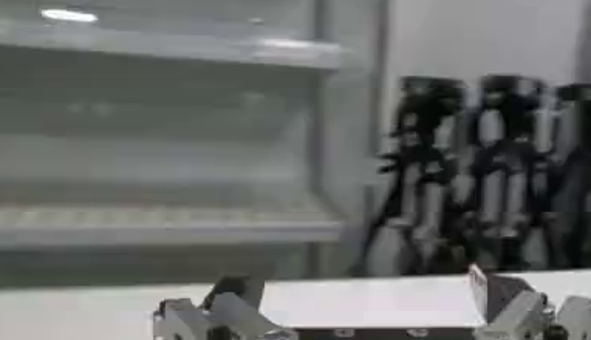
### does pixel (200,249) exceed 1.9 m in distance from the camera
Nope

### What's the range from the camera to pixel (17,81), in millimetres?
1276 mm

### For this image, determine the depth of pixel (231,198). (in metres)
1.25 m

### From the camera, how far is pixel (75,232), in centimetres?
98 cm

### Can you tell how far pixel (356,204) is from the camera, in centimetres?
103 cm

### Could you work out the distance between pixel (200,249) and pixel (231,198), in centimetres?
21 cm

